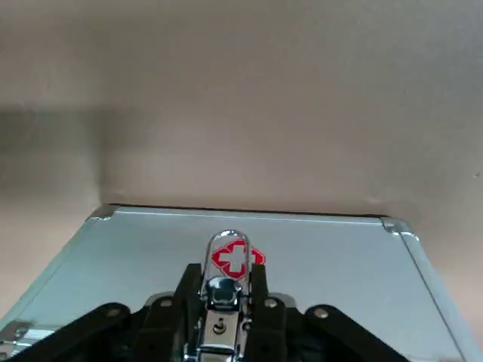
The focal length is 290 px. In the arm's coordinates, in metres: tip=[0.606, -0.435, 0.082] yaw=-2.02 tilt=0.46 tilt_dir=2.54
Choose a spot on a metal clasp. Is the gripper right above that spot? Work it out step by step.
Metal clasp: pixel (222, 309)
Where the gripper would land: (227, 280)
Gap right in the image ~ 0.000 m
Gap up in the image ~ -0.001 m
Image right, in the arm's axes = (cos(yaw), sin(yaw)) = (cos(-2.02), sin(-2.02)) = (-0.434, -0.901)
Image up, in the arm's axes = (-sin(yaw), cos(yaw)) = (0.901, -0.434)
Move = gap right * image right + gap up * image up = 0.000 * (-0.434, -0.901) + (-0.001) * (0.901, -0.434) = (-0.001, 0.000) m
Target = tip + move = (0.606, -0.435) + (-0.001, 0.000) = (0.605, -0.435) m
Length of the move = sqrt((-0.001)**2 + 0.000**2) = 0.001 m
Lined up (within 0.02 m)? 0.001 < 0.02, so yes
